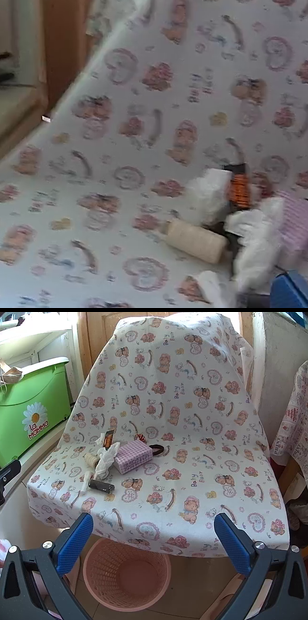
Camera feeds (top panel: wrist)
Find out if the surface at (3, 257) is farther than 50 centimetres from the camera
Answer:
no
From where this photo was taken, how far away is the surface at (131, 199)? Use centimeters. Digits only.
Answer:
34.7
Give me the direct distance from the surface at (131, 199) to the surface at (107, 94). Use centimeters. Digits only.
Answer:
10.5
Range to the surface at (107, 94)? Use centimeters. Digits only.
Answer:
34.6
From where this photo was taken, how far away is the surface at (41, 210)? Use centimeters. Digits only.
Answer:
31.8
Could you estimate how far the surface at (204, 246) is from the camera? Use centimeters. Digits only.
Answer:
27.2
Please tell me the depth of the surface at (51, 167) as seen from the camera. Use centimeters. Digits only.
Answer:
37.8
